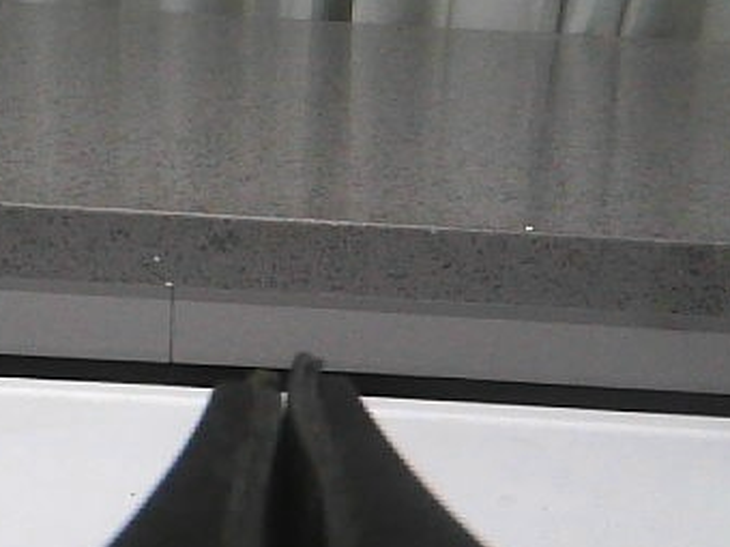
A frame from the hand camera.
In this picture, how far from the camera is the point at (78, 357)?
Roughly 0.552 m from the viewpoint.

Need the closer of the point at (623, 284) and the point at (31, 545) to the camera.
Going with the point at (31, 545).

Calculate the distance from the point at (623, 284) to the point at (31, 545).
Around 0.301 m.

From the point at (643, 370), how far is the point at (619, 181)?
They're about 0.111 m apart.

